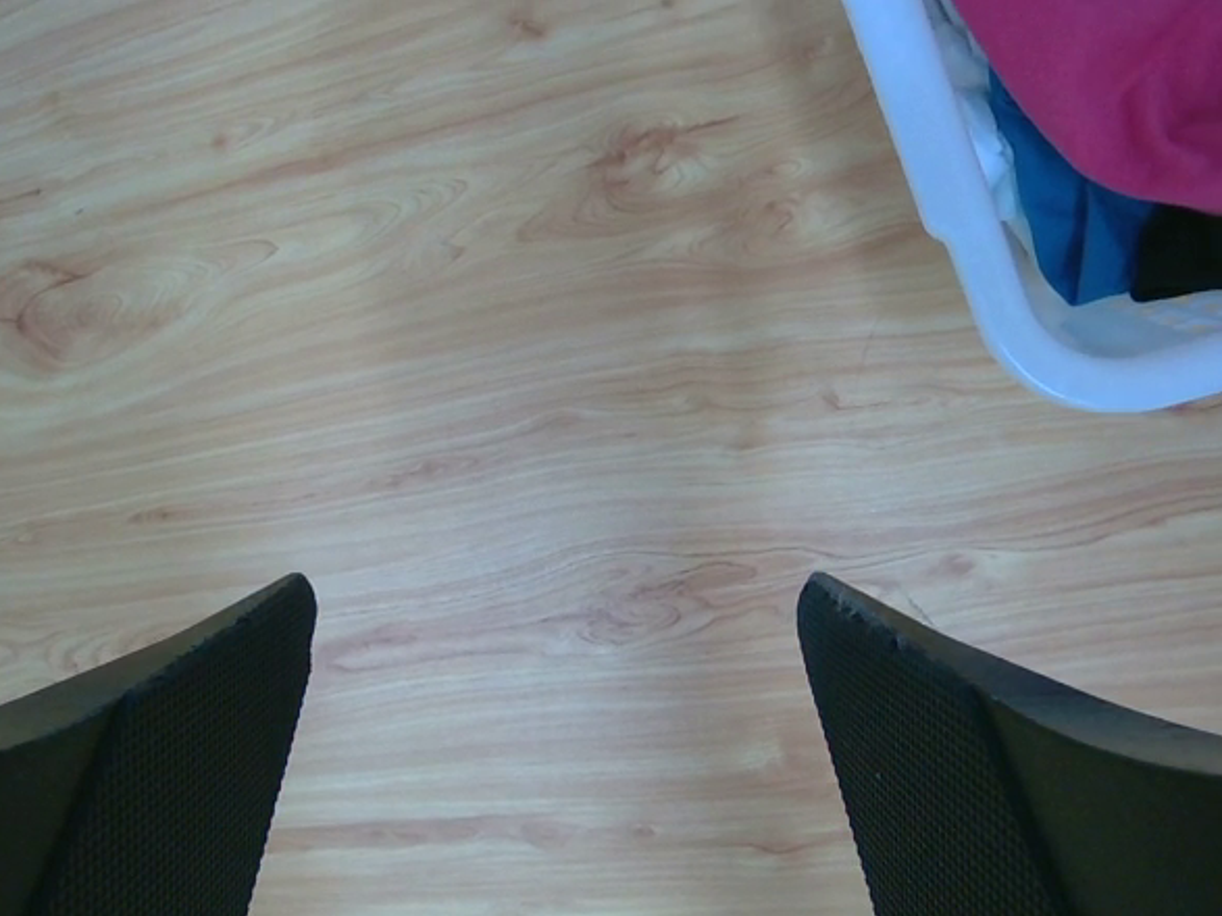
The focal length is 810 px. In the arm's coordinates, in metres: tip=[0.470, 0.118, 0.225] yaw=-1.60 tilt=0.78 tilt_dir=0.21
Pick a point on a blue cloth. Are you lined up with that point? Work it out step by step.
Blue cloth: at (1087, 225)
Going straight down, the gripper lands at: (669, 483)
Gap right in the picture: about 0.134 m
Gap up in the picture: about 0.090 m
Picture right, in the arm's axes = (cos(yaw), sin(yaw)) = (cos(-1.60), sin(-1.60)) = (-0.029, -1.000)
Picture up, in the arm's axes = (-sin(yaw), cos(yaw)) = (1.000, -0.029)
Move = gap right * picture right + gap up * picture up = 0.134 * (-0.029, -1.000) + 0.090 * (1.000, -0.029) = (0.086, -0.137) m
Goal = tip + move = (0.470, 0.118) + (0.086, -0.137) = (0.556, -0.019) m
Distance to move = sqrt(0.086^2 + (-0.137)^2) = 0.162 m
Lined up (within 0.02 m)? 0.162 >= 0.02, so no
